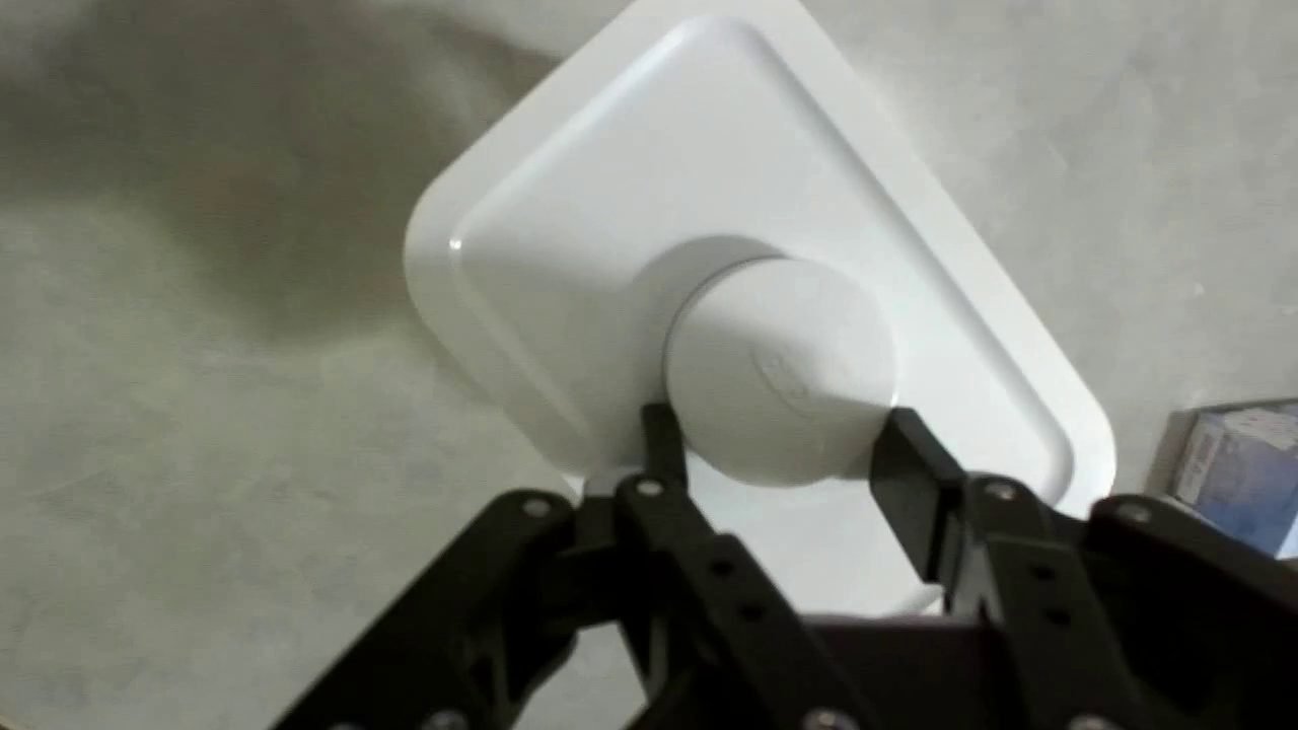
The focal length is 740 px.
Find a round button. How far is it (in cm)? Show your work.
Location: (782, 358)
Endpoints: (665, 372), (895, 372)
Size in the image = 895 - 665 = 230 px
Real size ≈ 5.1 cm
Distance = focal length · real size / size in the image = 740 · 5.1 / 230 = 16.4 cm
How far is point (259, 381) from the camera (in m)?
0.343
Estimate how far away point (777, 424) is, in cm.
16.4
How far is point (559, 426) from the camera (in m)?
0.173
